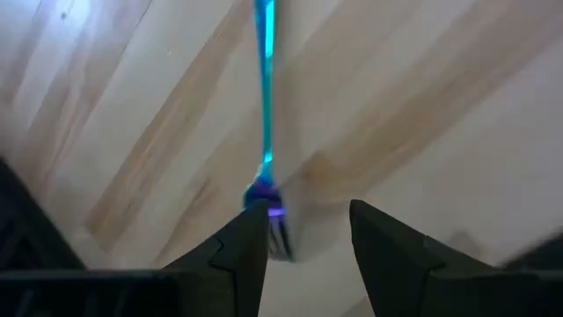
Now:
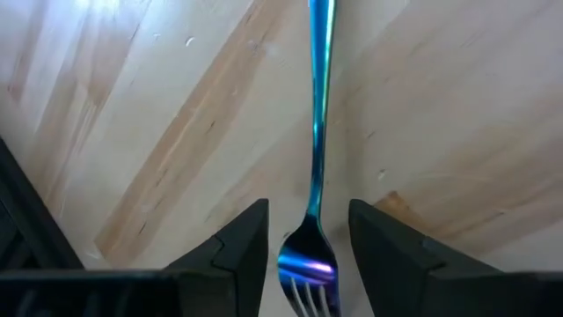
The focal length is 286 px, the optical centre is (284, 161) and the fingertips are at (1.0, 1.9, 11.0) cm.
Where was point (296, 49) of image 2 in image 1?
[249, 57]
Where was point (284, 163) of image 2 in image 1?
[242, 140]
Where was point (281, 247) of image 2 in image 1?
[243, 200]
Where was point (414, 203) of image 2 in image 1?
[331, 157]
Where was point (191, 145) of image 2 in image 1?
[171, 133]
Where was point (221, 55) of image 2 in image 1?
[194, 62]
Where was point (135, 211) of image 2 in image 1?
[122, 192]
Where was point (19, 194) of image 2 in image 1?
[9, 185]
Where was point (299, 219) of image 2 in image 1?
[255, 178]
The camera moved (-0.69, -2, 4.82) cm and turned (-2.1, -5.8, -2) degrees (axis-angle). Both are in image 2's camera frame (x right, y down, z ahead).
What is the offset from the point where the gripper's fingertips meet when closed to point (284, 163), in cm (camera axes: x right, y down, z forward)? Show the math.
Match in image 1: (242, 140)
Lens distortion: small
Corrected for the turn = (242, 140) rotated by (2.1, 5.8, 2) degrees = (272, 129)
Disparity in y = 129 - 163 = -34 px
Pixels from centre = 129 - 161 = -32 px
Depth = (focal length * move down - pixels from centre * move ahead) / disparity = (286 * (-2) - (-32) * 4.82) / (-34) = (-572 - (-154.24)) / (-34) = -417.76 / (-34) = 12.3 cm
Right of the camera = (x - centre x) * depth / focal length = (284 - 284) * 12.3 / 286 = 0.0 cm
Down from the camera = (y - centre y) * depth / focal length = (163 - 161) * 12.3 / 286 = 0.1 cm
From the fingertips = (right, down, depth) - fingertips = (0.0, 0.1, 12.3) - (1.0, 1.9, 11.0) = (-1.0, -1.8, 1.3) cm
Would the fingertips close on that exact spot? no
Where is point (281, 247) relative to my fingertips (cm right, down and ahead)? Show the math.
Match in image 1: (243, 200)
Lens distortion: small
Corrected for the turn = (243, 200) rotated by (2.1, 5.8, 2) degrees = (271, 188)
Disparity in y = 188 - 247 = -59 px
Pixels from centre = 188 - 161 = 27 px
Depth = (focal length * move down - pixels from centre * move ahead) / disparity = (286 * (-2) - 27 * 4.82) / (-59) = (-572 - 130.14) / (-59) = -702.14 / (-59) = 11.9 cm
Right of the camera = (x - centre x) * depth / focal length = (281 - 284) * 11.9 / 286 = -0.1 cm
Down from the camera = (y - centre y) * depth / focal length = (247 - 161) * 11.9 / 286 = 3.6 cm
From the fingertips = (right, down, depth) - fingertips = (-0.1, 3.6, 11.9) - (1.0, 1.9, 11.0) = (-1.1, 1.7, 0.9) cm
Would the fingertips close on that exact spot? no
